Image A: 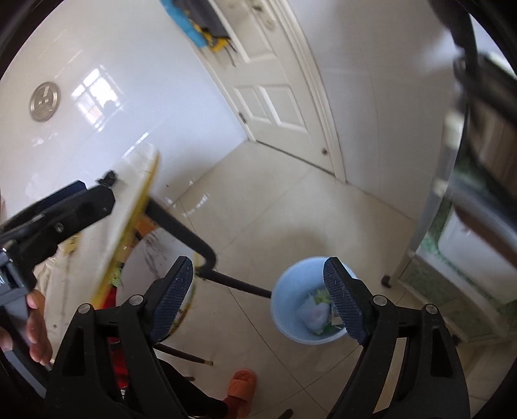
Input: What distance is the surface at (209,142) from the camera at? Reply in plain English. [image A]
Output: Maybe 1561 mm.
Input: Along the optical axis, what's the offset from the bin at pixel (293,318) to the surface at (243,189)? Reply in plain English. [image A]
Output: by 715 mm
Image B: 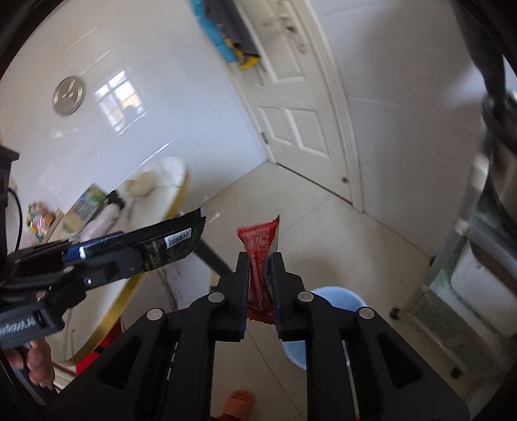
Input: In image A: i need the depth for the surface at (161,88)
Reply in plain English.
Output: 1137 mm from the camera.
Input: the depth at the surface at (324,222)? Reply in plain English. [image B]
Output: 1038 mm or so.
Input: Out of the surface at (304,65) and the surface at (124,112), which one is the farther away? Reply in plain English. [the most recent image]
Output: The more distant is the surface at (124,112).
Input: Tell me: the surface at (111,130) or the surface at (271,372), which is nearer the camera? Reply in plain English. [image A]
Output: The surface at (271,372), it seems.
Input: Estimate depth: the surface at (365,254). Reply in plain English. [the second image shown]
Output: It's about 805 mm away.
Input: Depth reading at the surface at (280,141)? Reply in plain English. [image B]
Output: Depth: 1335 mm.
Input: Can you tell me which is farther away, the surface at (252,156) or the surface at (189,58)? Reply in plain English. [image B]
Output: It's the surface at (252,156).
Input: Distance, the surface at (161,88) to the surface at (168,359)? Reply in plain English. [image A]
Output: The distance is about 1742 mm.
